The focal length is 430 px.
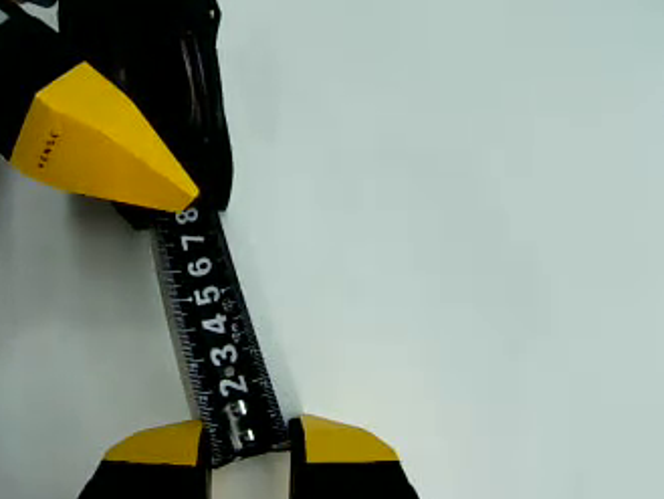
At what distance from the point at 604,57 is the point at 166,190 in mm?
310

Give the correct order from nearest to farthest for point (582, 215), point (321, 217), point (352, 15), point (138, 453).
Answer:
point (138, 453) → point (321, 217) → point (582, 215) → point (352, 15)

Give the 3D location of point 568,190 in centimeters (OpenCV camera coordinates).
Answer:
(11.9, -2.5, 18.9)

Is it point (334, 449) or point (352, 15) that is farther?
point (352, 15)

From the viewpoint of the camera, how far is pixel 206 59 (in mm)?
114

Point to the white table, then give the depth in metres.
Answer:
[471,97], 0.200 metres

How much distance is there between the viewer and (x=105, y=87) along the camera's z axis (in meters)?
0.090

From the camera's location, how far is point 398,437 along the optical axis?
138mm

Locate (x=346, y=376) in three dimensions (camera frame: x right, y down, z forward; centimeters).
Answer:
(0.6, 4.4, 14.3)

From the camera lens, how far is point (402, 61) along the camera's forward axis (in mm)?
202

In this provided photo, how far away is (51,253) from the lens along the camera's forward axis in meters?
0.139

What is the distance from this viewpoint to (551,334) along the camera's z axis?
16.1cm

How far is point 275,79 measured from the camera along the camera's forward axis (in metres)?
0.185

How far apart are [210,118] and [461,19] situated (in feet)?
0.604

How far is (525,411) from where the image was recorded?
14.7cm

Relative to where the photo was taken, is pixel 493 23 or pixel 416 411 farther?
pixel 493 23

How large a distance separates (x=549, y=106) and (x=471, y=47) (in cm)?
5.6

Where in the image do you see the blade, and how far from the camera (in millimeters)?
[214, 336], 118 millimeters

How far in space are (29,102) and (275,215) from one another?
0.322 ft

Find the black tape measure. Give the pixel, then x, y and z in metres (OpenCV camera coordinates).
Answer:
[164, 19], at (-0.047, -0.067, 0.103)
